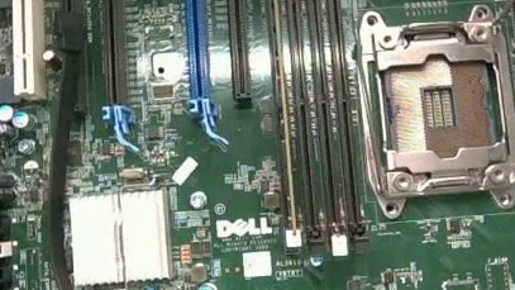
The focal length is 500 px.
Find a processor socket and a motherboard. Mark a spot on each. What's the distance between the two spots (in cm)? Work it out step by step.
Processor socket: pixel (434, 81), depth ≈ 24.6 cm
Motherboard: pixel (319, 113), depth ≈ 24.2 cm
Difference in the image plane ≈ 6.0 cm
Depth difference = 24.6 - 24.2 = 0.4 cm
Straight-line distance = sqrt(difference in the image plane^2 + depth difference^2) = sqrt(6.0^2 + 0.4^2) = 6.0 cm
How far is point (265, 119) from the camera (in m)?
0.245
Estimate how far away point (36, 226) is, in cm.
24.1
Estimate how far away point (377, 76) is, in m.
0.244
